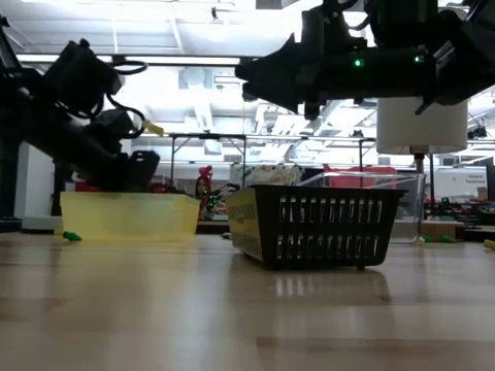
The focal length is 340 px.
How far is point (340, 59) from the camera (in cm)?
36.6
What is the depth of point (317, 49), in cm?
30.7
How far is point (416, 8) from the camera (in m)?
0.35
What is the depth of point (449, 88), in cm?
36.7
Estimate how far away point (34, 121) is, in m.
0.38
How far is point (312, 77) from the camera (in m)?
0.33
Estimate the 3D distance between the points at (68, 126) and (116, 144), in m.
0.07
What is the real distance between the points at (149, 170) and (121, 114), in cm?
10.3
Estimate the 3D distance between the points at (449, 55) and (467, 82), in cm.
3.6
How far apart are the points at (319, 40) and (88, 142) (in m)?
0.30
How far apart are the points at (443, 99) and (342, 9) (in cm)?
15.7
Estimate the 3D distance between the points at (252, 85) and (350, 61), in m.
0.12
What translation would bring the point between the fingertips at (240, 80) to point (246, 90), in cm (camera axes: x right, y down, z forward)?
0.9, 0.7, 1.8
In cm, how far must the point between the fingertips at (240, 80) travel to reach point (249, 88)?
2.1
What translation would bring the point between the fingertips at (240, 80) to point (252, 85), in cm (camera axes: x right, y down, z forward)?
1.5, 0.0, 1.7
